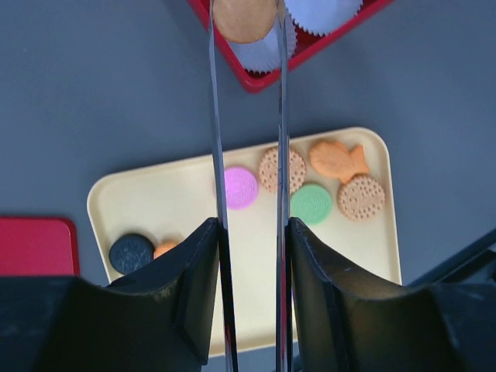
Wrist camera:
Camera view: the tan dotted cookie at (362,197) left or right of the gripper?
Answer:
Right.
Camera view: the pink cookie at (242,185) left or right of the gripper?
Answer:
Left.
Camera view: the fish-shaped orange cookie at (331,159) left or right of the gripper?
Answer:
Right.
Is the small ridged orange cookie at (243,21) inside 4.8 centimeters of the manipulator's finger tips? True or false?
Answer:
False.
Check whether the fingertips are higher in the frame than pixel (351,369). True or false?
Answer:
True.
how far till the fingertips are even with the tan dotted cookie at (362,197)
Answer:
11.0 centimeters.
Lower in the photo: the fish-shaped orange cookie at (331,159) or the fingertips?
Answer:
The fingertips.
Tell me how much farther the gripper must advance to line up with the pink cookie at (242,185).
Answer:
12.0 centimeters.
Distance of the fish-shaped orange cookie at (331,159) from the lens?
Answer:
29.5 centimeters.
